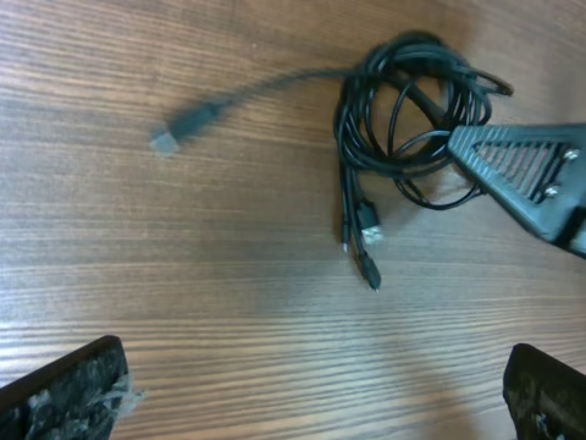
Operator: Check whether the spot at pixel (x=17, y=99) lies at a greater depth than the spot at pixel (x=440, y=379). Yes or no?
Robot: no
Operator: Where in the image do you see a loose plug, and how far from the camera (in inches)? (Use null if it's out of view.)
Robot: (x=180, y=126), 8.7 in
